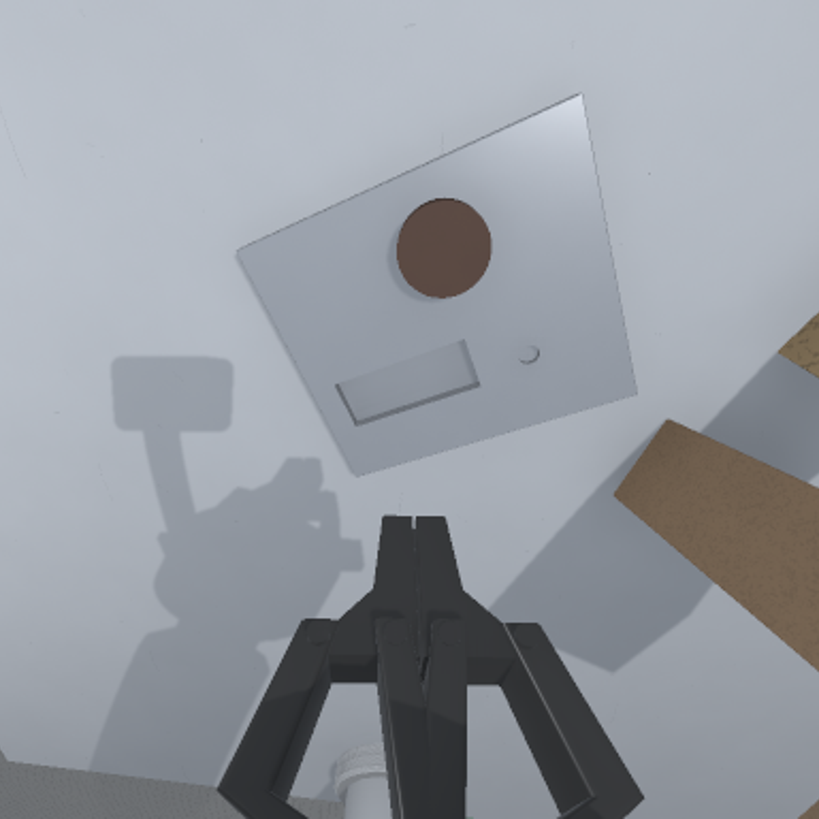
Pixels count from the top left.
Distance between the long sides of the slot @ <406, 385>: 1 in
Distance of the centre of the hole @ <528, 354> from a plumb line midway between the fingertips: 2 in
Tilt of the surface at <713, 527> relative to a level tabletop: 90°
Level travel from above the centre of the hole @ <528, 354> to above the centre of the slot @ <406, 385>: 2 in
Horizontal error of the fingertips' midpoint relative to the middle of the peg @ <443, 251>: 2 in
